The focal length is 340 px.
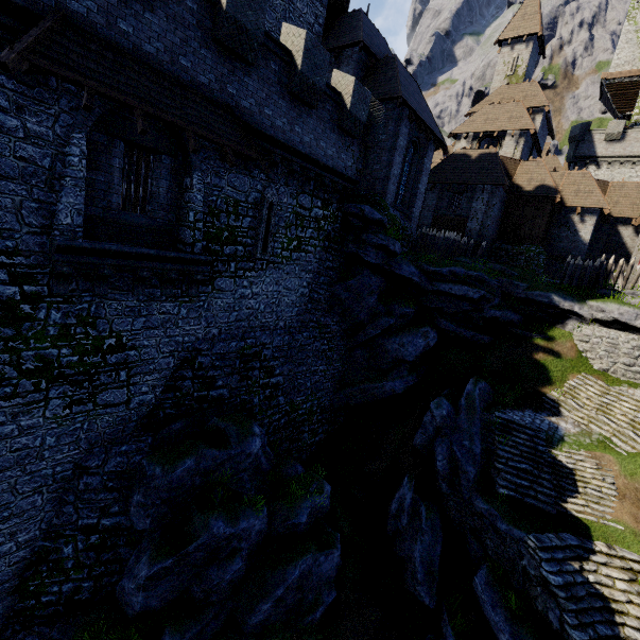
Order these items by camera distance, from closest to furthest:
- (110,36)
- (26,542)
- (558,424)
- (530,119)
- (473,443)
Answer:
(110,36)
(26,542)
(473,443)
(558,424)
(530,119)

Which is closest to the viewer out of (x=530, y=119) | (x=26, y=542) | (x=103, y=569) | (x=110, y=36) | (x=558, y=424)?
(x=110, y=36)

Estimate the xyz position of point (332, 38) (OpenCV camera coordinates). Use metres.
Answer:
(0.70, -16.30, 19.50)

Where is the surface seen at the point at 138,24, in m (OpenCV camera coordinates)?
(-4.28, -6.94, 7.81)

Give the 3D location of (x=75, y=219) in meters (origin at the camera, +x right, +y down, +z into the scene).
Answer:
(-5.92, -2.44, 8.06)

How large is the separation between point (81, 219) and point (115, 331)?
10.5 ft

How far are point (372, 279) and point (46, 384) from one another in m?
14.1

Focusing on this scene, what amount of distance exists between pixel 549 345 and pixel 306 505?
57.5ft

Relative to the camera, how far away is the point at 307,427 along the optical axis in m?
17.2

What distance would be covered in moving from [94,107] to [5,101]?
1.65 metres

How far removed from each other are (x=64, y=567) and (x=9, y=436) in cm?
454

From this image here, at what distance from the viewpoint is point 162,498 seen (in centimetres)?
980

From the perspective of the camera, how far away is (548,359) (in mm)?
20679

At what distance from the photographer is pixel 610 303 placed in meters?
20.1

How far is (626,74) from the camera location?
136ft

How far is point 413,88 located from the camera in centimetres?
1974

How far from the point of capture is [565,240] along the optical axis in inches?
1104

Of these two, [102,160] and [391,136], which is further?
[391,136]

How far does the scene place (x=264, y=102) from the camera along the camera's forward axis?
11.0 metres

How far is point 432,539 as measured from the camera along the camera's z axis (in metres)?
14.4

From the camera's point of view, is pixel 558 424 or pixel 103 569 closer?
pixel 103 569

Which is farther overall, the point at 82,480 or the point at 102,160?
the point at 82,480

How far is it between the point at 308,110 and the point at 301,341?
9533mm
